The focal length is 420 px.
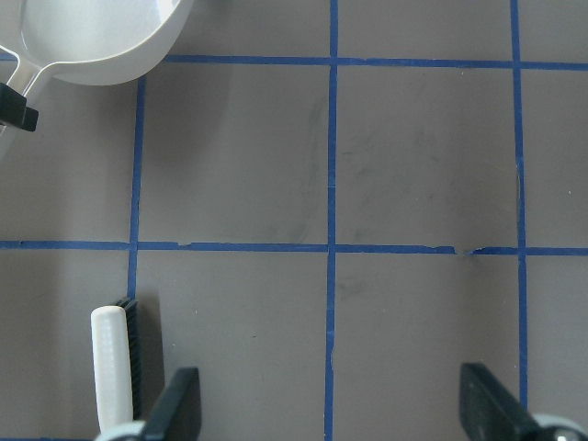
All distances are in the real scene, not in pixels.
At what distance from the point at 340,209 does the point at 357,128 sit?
10.5 cm

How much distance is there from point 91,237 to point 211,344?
0.196m

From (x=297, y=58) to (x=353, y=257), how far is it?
26.1 centimetres

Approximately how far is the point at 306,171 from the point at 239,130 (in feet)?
0.323

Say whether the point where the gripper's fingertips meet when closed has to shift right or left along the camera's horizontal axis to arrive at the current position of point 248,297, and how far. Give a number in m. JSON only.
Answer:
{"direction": "left", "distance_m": 0.073}

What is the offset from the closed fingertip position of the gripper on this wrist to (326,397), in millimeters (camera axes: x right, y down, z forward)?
(22, 156, 350)

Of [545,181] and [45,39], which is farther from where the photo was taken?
[545,181]

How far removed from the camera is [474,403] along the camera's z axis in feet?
0.439

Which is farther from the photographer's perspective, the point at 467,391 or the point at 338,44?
the point at 338,44

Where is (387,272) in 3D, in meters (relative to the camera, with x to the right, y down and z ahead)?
(0.107, 0.067, 0.520)

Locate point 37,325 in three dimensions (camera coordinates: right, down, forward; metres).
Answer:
(-0.318, 0.131, 0.512)

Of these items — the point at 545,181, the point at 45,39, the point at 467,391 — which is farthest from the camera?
the point at 545,181

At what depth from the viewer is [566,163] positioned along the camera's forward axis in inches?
20.93

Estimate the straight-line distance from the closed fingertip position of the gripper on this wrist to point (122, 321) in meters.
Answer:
0.369

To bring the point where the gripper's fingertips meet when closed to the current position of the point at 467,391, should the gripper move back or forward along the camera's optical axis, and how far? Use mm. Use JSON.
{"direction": "back", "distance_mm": 20}

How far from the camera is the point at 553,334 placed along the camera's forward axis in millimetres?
517

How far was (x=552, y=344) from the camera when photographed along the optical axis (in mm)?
516

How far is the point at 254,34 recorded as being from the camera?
53.9 centimetres

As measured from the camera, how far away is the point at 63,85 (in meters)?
0.528

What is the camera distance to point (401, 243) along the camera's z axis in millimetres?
523

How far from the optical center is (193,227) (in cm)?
52.1

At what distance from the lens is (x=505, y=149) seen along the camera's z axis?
53.2cm

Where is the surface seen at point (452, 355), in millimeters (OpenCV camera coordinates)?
(185, 167, 514)

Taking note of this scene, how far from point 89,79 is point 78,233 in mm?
193

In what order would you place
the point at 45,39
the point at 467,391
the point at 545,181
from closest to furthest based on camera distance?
the point at 467,391 → the point at 45,39 → the point at 545,181

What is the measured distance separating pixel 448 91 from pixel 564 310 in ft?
1.007

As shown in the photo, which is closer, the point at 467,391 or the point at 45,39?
the point at 467,391
